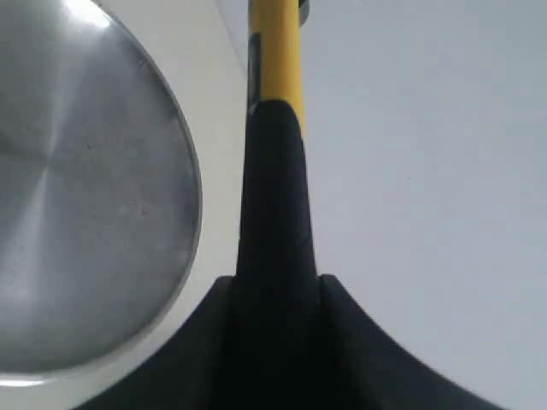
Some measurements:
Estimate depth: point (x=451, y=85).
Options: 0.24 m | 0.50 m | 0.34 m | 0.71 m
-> 0.34 m
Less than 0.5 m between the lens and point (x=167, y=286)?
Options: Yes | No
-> Yes
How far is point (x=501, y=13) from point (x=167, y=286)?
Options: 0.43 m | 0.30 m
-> 0.30 m
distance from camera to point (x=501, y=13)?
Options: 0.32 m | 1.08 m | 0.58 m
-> 0.32 m
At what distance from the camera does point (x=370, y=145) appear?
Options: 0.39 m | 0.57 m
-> 0.39 m
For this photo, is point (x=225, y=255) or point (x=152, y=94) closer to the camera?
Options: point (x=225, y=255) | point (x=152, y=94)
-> point (x=152, y=94)
